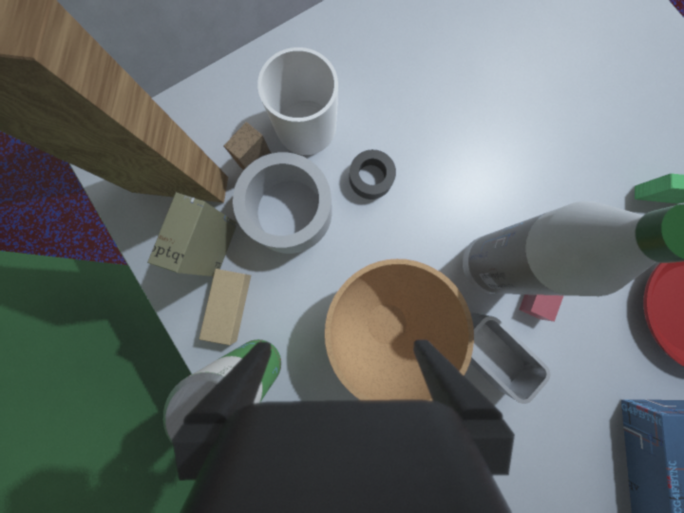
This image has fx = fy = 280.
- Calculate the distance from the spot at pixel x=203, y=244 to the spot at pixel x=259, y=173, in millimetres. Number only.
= 92
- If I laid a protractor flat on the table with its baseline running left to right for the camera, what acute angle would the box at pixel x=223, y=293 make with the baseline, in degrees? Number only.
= 80
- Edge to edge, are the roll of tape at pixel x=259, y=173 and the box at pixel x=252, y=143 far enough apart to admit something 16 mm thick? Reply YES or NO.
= NO.
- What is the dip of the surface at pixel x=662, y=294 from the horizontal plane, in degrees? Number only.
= 0
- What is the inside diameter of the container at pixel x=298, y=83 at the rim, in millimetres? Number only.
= 71
